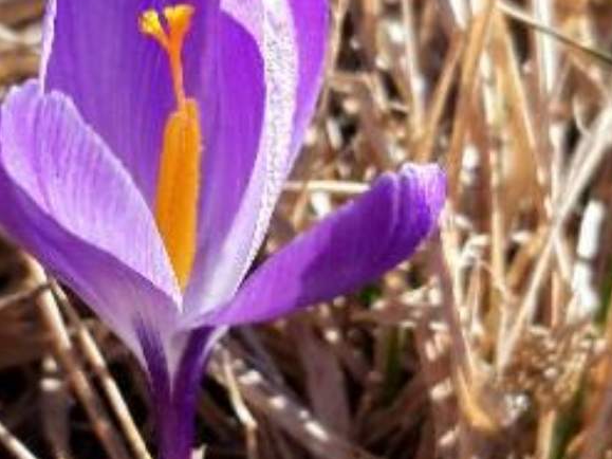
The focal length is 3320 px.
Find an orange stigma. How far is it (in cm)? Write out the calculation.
Pixel: (175, 143)
Endpoints: (171, 5), (183, 286)
Size in pixels = sqrt((183 - 171)^2 + (286 - 5)^2) = 281 px
Physical size ≈ 2.4 cm
Depth = focal length * physical size / size in pixels = 3320 * 2.4 / 281 = 28.4 cm
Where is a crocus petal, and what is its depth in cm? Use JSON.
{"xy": [242, 125], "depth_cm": 27.7}
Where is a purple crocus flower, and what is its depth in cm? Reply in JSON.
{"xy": [175, 141], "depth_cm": 27.9}
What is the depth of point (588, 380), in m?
0.337
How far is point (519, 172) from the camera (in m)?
0.360
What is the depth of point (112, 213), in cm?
26.7
